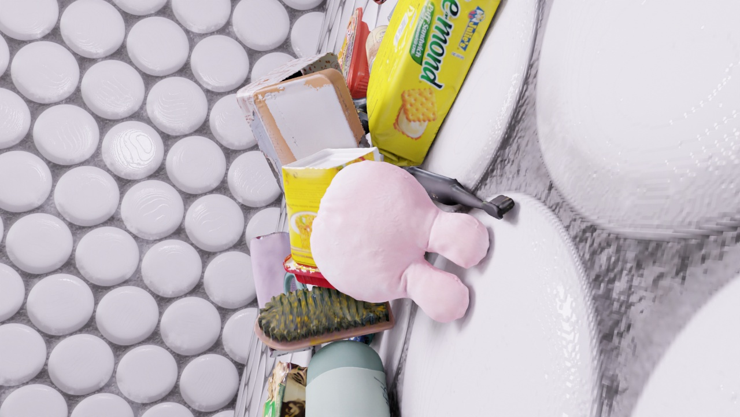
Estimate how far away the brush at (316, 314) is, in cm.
56.9
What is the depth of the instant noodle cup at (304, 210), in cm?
55.1
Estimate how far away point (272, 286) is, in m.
0.893
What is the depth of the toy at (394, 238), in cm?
44.2
